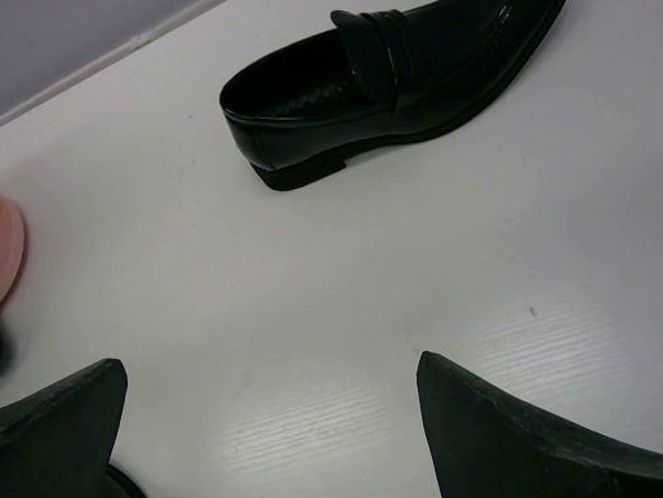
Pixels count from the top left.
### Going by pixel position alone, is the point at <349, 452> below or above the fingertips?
The point at <349, 452> appears below the fingertips in the image.

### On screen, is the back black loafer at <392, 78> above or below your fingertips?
The back black loafer at <392, 78> appears above the fingertips in the picture.

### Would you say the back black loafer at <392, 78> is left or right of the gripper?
Right, as far as I can tell.

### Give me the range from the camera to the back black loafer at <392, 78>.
Around 0.389m.

